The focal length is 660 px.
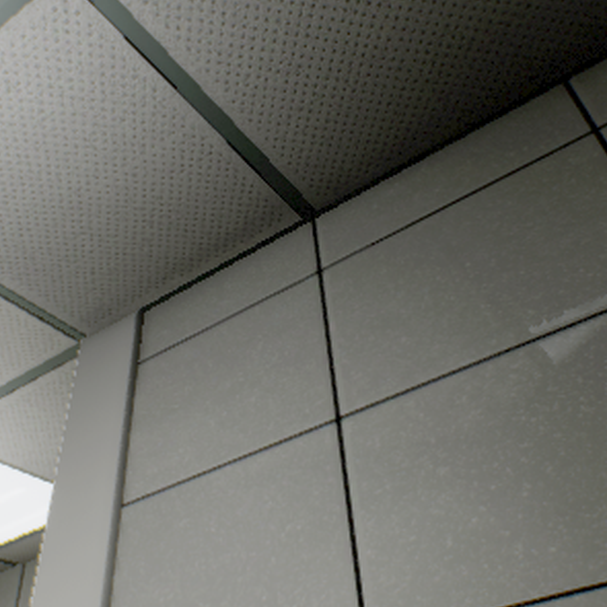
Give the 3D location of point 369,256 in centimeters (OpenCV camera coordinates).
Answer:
(18, -14, 184)

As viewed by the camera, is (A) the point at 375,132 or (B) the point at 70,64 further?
(A) the point at 375,132

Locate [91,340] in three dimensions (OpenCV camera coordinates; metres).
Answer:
(-0.77, 0.13, 2.40)

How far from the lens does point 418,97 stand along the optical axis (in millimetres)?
1733

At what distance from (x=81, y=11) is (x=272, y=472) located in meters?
1.19

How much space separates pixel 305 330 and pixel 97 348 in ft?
2.95

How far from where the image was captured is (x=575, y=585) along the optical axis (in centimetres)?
115

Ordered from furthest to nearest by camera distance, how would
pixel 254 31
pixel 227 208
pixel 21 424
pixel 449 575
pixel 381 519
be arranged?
pixel 21 424, pixel 227 208, pixel 254 31, pixel 381 519, pixel 449 575

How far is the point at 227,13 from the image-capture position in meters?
1.51

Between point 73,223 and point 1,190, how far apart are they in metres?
0.22

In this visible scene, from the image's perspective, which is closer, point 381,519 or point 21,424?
point 381,519

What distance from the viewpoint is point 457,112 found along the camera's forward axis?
1.78m

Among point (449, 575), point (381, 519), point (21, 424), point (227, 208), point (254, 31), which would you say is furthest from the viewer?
point (21, 424)

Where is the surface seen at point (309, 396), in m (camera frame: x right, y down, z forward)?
(0.02, 0.23, 1.71)

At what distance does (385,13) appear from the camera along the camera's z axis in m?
1.54

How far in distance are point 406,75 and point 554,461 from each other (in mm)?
1003

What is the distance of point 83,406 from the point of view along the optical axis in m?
2.22

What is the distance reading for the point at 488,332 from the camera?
1.49m

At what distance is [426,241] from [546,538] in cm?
80

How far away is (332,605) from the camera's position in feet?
4.55

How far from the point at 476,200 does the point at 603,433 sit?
2.30 feet

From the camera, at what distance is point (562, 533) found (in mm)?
1200
